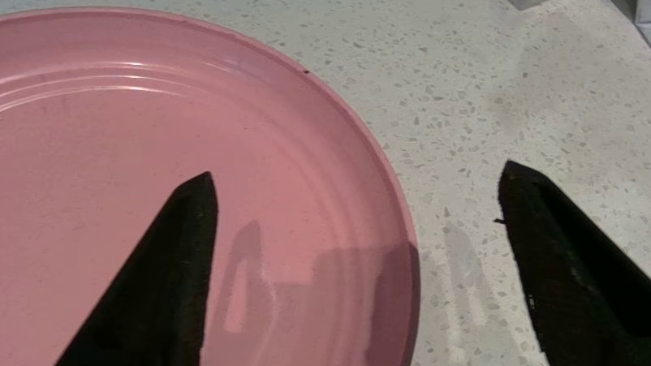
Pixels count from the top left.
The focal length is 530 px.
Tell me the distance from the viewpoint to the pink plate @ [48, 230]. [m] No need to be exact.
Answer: 0.18 meters.
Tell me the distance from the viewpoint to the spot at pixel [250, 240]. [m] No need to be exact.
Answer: 0.19 meters.
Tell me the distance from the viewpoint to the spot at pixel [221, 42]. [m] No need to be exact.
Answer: 0.21 meters.
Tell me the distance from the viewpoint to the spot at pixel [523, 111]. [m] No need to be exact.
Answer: 0.25 meters.
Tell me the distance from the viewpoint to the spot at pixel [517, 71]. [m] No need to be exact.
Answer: 0.27 meters.
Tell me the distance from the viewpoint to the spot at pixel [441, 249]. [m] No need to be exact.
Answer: 0.20 meters.
